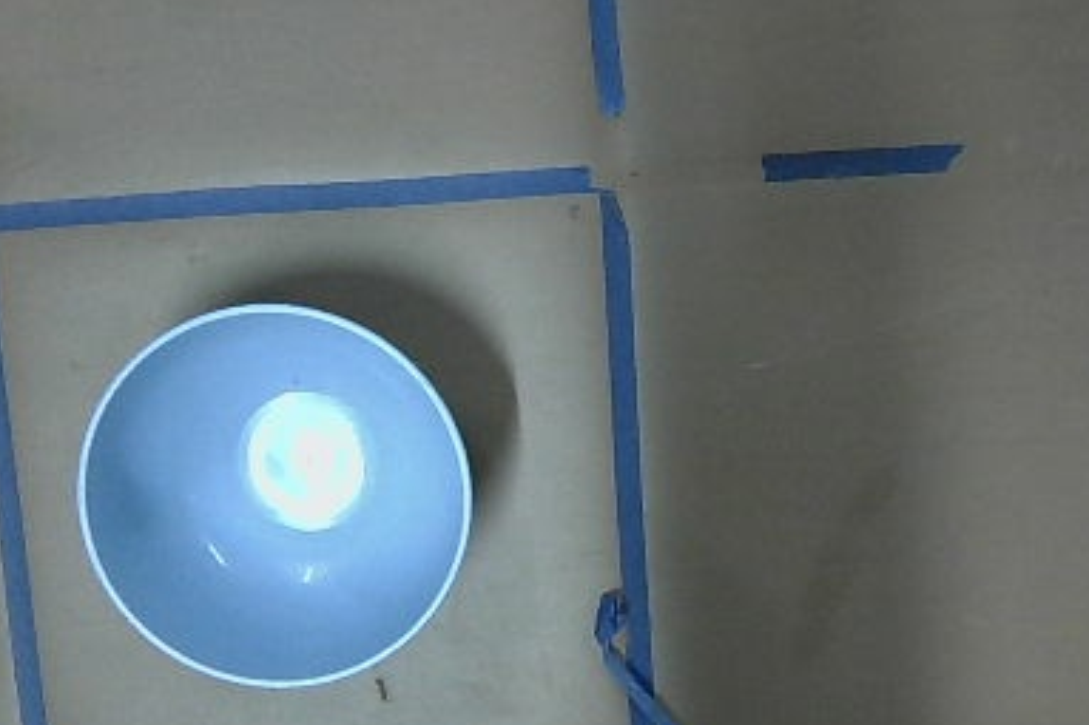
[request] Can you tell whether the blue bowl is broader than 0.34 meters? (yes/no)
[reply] no
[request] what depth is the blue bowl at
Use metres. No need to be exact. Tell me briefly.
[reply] Maybe 0.51 meters.
